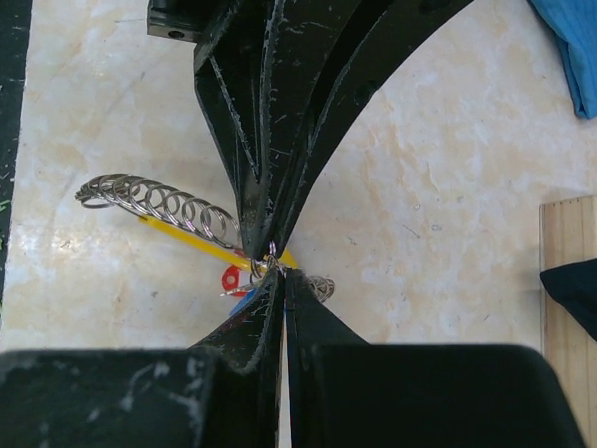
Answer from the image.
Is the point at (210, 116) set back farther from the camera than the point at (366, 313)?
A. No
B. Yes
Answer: A
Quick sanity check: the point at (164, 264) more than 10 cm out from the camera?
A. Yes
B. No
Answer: A
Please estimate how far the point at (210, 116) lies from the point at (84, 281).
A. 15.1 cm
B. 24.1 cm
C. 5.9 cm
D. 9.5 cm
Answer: A
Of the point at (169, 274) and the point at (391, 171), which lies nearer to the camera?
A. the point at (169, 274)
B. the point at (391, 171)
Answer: A
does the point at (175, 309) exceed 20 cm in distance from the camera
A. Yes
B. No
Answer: A
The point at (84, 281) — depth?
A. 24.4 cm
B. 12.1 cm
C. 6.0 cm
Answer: A
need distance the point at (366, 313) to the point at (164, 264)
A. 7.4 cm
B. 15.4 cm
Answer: B
